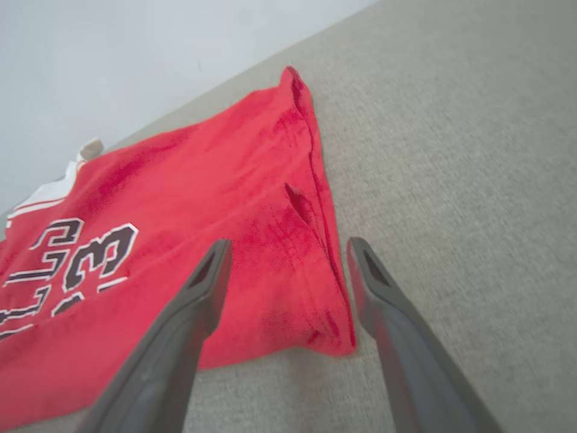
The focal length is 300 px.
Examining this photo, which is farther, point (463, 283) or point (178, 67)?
point (178, 67)

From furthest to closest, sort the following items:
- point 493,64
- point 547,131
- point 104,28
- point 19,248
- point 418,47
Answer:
1. point 104,28
2. point 19,248
3. point 418,47
4. point 493,64
5. point 547,131

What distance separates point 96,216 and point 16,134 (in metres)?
0.57

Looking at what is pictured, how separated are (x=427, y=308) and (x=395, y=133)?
11.2cm

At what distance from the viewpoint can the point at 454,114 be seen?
174 millimetres

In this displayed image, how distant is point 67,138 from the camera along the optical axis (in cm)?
64.7

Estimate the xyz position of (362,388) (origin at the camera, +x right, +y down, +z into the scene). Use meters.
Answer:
(0.031, 0.071, 0.115)

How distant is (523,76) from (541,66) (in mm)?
12

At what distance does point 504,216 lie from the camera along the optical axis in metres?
0.13

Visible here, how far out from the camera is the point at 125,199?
0.864ft

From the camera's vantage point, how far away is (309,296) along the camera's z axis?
0.14m

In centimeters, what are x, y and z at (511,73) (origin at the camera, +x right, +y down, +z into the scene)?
(13.3, -8.6, 17.4)

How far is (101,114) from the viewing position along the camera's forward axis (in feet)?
2.02

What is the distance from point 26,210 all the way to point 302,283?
0.36 meters

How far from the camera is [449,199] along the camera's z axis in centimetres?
14.4

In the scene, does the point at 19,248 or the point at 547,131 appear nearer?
the point at 547,131

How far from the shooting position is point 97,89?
1.917 ft

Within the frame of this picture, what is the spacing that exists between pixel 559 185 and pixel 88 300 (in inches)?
11.03

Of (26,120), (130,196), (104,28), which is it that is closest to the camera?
(130,196)

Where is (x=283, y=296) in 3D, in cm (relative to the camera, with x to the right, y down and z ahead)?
(-0.2, 3.9, 14.4)

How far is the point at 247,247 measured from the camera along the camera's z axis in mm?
166

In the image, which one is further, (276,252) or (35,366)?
(35,366)

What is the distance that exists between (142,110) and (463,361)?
0.68 meters
